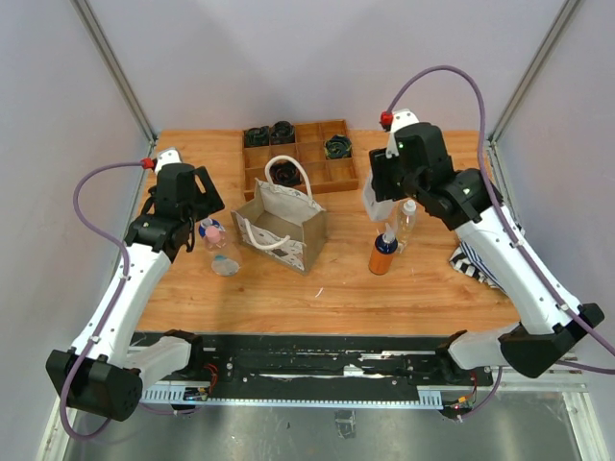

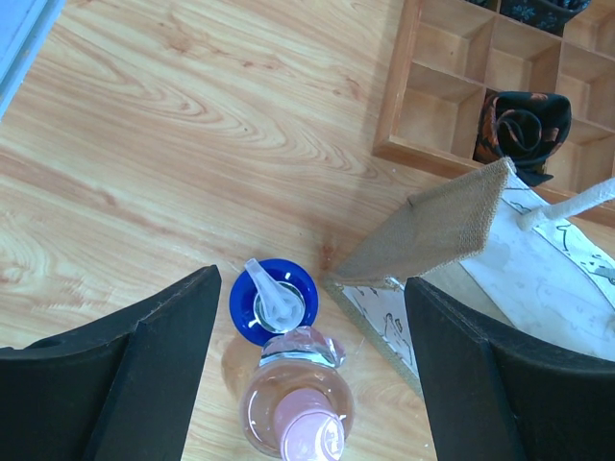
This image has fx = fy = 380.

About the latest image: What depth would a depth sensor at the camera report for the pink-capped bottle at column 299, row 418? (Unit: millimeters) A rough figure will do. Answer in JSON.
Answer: {"value_mm": 162}
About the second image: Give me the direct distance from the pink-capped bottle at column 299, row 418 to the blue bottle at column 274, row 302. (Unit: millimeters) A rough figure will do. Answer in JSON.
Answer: {"value_mm": 54}
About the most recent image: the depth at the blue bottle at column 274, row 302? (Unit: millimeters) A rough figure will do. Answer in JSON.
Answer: {"value_mm": 186}
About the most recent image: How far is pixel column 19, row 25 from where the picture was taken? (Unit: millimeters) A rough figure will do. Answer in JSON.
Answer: {"value_mm": 363}
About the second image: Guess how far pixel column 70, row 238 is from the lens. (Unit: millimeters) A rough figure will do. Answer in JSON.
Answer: {"value_mm": 334}
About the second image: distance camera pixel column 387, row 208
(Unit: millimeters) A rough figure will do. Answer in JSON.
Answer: {"value_mm": 396}
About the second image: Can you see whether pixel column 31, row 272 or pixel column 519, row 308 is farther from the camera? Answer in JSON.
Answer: {"value": "pixel column 519, row 308"}
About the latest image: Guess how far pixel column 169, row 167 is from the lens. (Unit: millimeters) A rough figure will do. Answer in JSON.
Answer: {"value_mm": 357}
